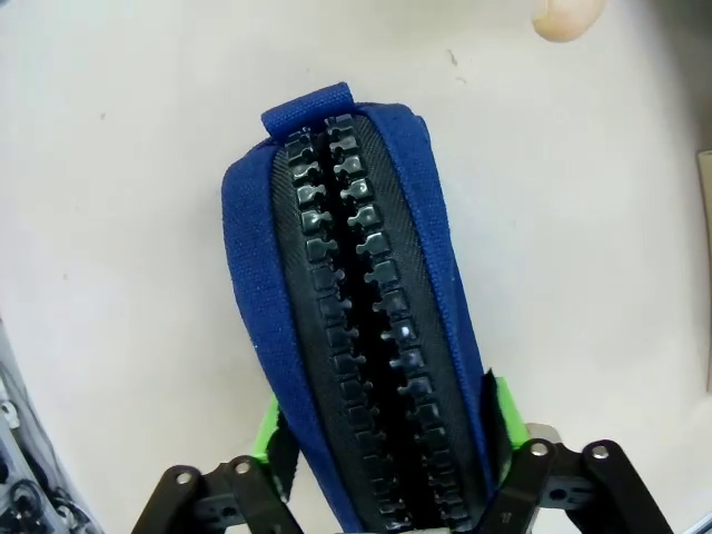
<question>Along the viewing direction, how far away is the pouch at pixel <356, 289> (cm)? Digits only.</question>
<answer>10.9</answer>
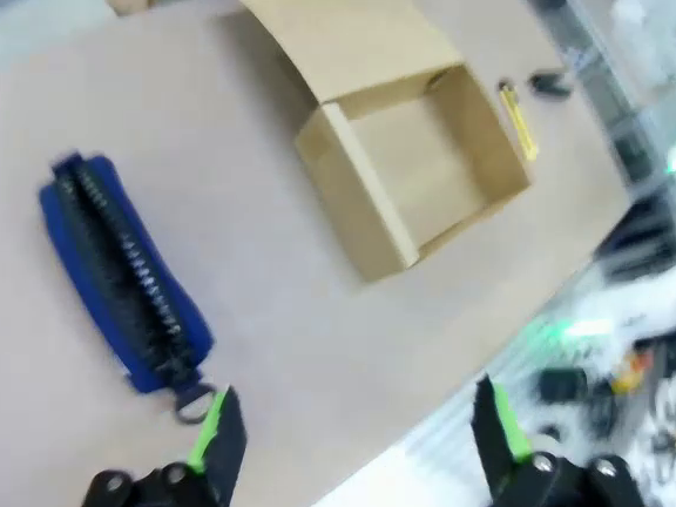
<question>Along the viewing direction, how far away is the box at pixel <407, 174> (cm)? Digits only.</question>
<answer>54.1</answer>
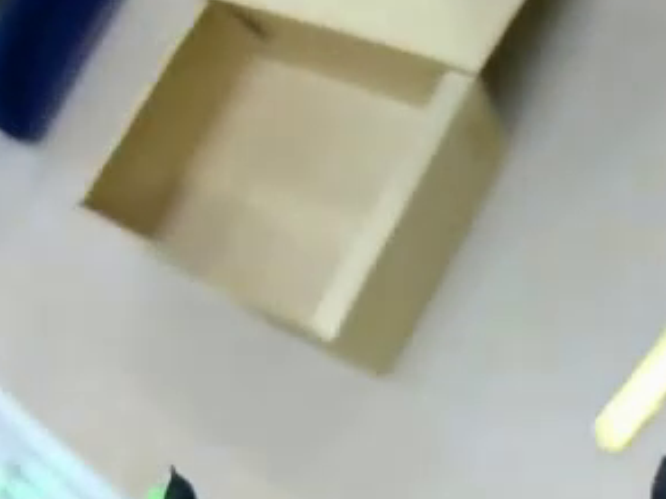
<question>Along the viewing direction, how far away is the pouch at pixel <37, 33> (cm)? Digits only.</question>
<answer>72.3</answer>
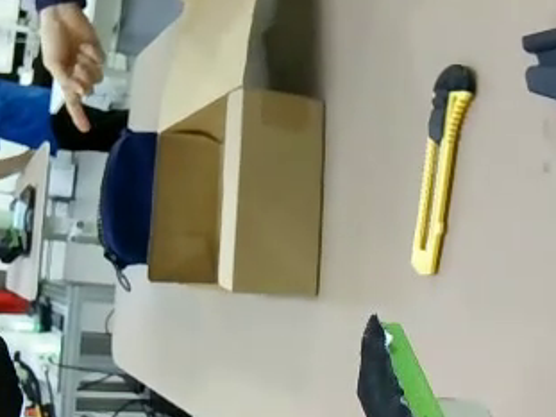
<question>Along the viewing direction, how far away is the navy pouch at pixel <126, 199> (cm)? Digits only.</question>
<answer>95.5</answer>
